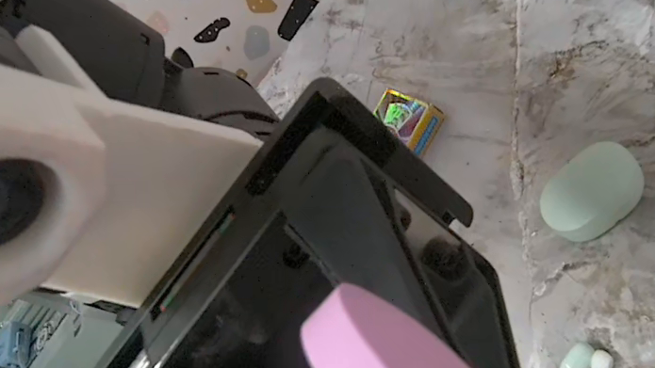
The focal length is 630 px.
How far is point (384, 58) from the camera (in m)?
0.575
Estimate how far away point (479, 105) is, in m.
0.478
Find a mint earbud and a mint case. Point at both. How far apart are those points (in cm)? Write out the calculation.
Mint earbud: at (576, 363), depth ≈ 34.1 cm
Mint case: at (590, 189), depth ≈ 36.3 cm
Offset across the image ≈ 9.0 cm
Depth offset = 36.3 − 34.1 = 2.2 cm
Total distance = √(offset across the image² + depth offset²) = √(9.0² + 2.2²) = 9.3 cm
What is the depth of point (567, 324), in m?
0.369
